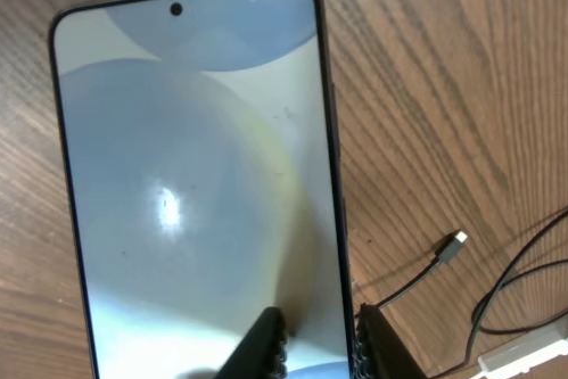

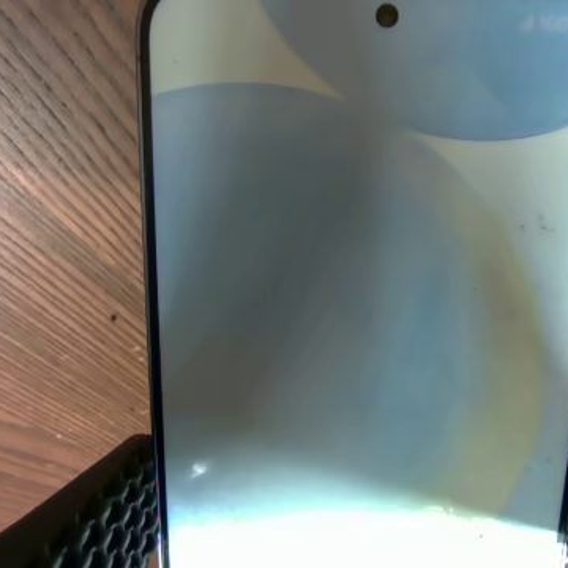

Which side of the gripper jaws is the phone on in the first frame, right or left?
left

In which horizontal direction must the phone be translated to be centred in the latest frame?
left

